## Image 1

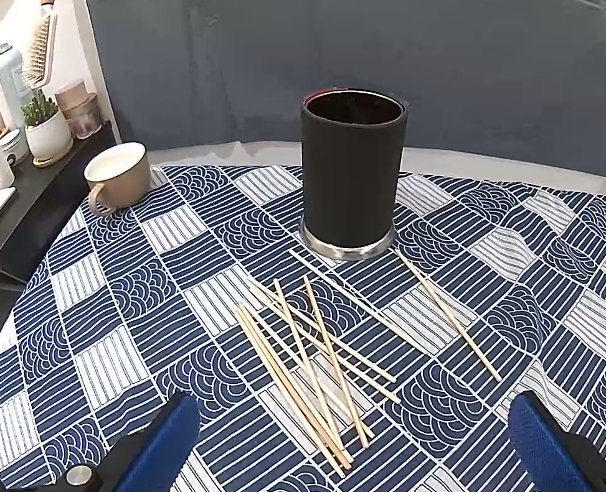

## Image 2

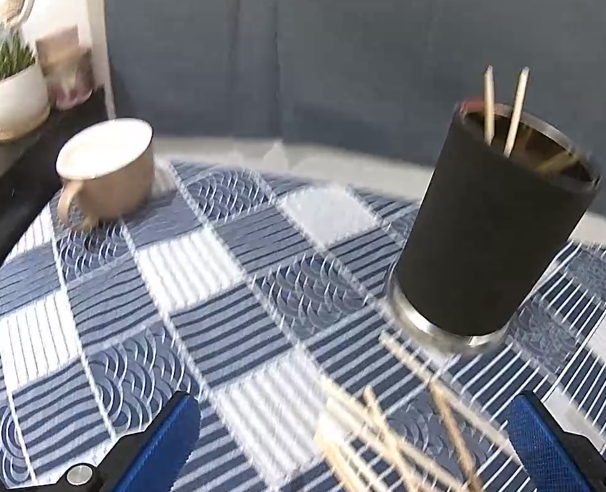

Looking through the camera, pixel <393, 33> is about 0.350 metres away.
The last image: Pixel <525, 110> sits 0.370 metres from the camera.
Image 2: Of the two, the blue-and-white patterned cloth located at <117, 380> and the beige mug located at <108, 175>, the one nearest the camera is the blue-and-white patterned cloth.
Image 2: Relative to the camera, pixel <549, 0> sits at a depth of 0.275 metres.
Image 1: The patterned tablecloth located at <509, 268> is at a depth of 0.410 metres.
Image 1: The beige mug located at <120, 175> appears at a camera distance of 0.485 metres.
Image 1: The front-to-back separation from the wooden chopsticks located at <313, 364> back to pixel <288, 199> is 0.181 metres.
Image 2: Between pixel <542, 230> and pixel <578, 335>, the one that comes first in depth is pixel <542, 230>.
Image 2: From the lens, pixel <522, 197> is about 0.184 metres away.
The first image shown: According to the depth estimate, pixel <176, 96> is 0.589 metres from the camera.
